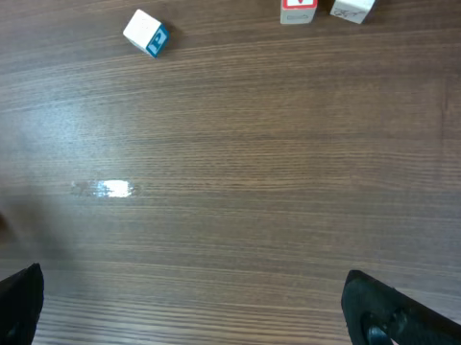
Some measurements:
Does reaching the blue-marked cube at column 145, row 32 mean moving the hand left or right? left
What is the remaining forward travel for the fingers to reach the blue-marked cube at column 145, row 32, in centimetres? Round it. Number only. 27
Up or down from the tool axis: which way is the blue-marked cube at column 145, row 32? up
